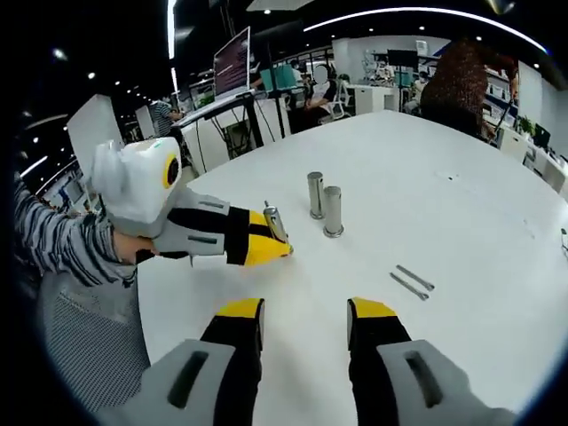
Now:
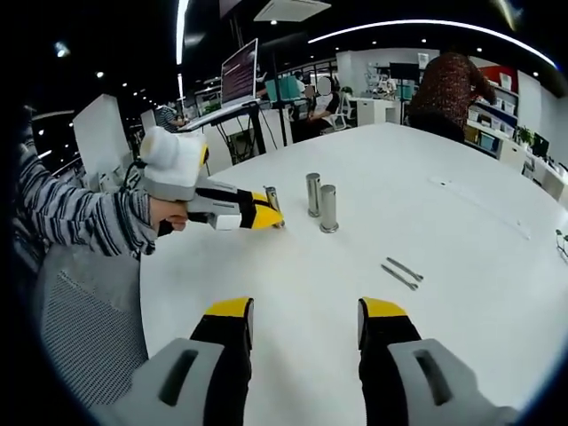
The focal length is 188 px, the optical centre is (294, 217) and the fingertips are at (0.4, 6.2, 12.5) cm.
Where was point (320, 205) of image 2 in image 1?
[323, 206]
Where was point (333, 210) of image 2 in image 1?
[338, 214]
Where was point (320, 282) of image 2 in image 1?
[325, 294]
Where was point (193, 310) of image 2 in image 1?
[195, 322]
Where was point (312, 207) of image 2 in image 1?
[315, 208]
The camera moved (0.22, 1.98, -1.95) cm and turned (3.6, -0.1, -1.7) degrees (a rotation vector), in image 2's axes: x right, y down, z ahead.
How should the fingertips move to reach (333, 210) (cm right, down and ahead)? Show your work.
Same point in image 1: (338, 214)
Lens distortion: small
With the camera's turn undone = (338, 214) rotated by (-3.6, 0.1, 1.7) degrees = (338, 227)
Parallax in y = 227 - 210 = 17 px
Pixels from centre = 227 - 217 = 10 px
Depth = (focal length * move down - pixels from centre * move ahead) / parallax = (188 * 1.98 - 10 * (-1.95)) / 17 = (372.24 - (-19.5)) / 17 = 391.74 / 17 = 23.0 cm
Right of the camera = (x - centre x) * depth / focal length = (333 - 294) * 23.0 / 188 = 4.8 cm
Down from the camera = (y - centre y) * depth / focal length = (210 - 217) * 23.0 / 188 = -0.9 cm
From the fingertips = (right, down, depth) - fingertips = (4.8, -0.9, 23.0) - (0.4, 6.2, 12.5) = (4.4, -7.1, 10.5) cm
Between the fingers? no
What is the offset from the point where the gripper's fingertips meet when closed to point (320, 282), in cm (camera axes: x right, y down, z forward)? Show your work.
Same point in image 1: (325, 294)
Lens distortion: too large to triangulate
Depth: about 19.4 cm
Right of the camera: about 2.8 cm
Down from the camera: about 7.1 cm
From the fingertips = (right, down, depth) - fingertips = (2.8, 7.1, 19.4) - (0.4, 6.2, 12.5) = (2.4, 0.9, 6.9) cm
Between the fingers? no
